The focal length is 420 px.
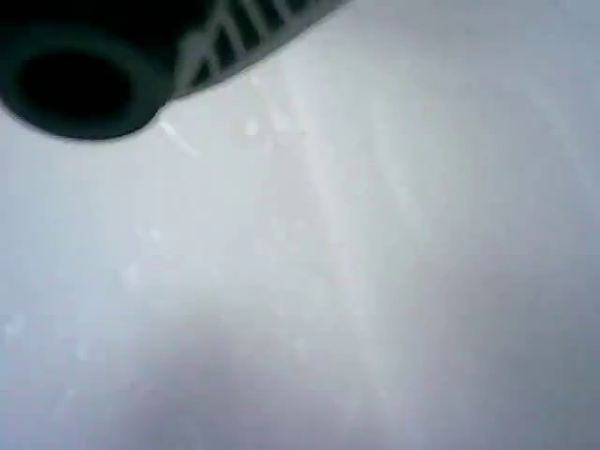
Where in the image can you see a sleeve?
(80,85)

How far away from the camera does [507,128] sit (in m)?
0.176

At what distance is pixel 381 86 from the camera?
0.171 metres
